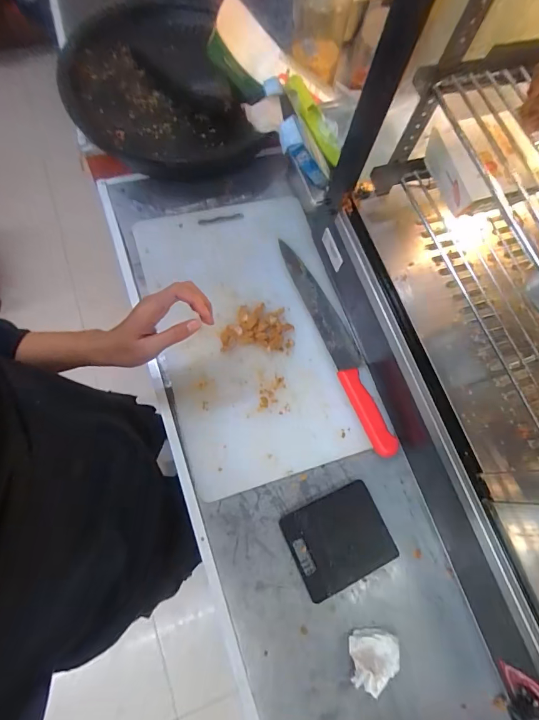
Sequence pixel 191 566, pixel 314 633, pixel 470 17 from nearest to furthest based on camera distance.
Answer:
pixel 470 17 → pixel 314 633 → pixel 191 566

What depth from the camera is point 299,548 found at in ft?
1.581

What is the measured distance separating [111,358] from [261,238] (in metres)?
0.343

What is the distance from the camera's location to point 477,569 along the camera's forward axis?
20.03 inches

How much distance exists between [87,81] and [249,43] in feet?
0.893

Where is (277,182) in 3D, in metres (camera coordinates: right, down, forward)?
(0.013, -0.304, 0.660)

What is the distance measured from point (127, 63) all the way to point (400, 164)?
0.502 m

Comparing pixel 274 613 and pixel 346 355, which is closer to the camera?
pixel 274 613

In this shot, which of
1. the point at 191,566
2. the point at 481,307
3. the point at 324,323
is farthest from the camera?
the point at 191,566

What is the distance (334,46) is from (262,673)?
38.28 inches

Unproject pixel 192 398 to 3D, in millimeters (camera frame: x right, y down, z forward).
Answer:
(-105, 53, 529)

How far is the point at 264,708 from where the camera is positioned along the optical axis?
0.425m

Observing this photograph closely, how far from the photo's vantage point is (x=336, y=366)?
22.25 inches

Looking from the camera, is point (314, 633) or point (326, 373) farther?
point (326, 373)

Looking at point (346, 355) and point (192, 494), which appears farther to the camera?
point (346, 355)

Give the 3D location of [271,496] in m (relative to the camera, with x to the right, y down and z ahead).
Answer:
(0.002, 0.179, 0.504)

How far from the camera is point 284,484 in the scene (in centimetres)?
51.0

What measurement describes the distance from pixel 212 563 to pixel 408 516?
26.6 cm

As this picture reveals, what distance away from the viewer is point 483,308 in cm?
50.8

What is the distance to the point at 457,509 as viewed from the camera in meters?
0.533

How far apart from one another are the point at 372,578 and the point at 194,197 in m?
0.612

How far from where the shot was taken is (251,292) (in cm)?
59.7

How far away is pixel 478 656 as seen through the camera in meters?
0.482
